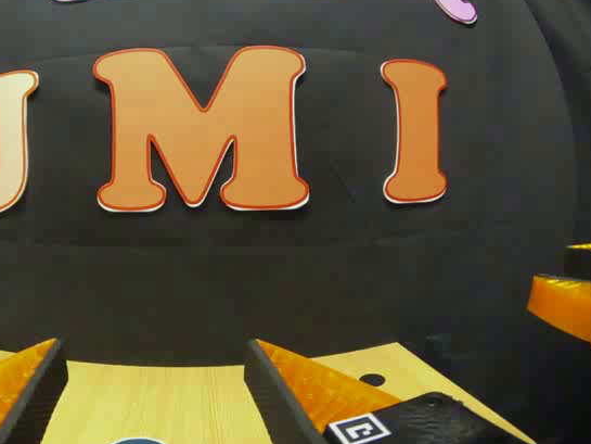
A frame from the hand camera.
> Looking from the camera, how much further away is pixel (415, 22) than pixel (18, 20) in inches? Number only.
8.4
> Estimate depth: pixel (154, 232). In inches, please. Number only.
21.8
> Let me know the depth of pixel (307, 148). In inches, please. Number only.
23.3
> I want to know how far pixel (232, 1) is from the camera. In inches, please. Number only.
20.2
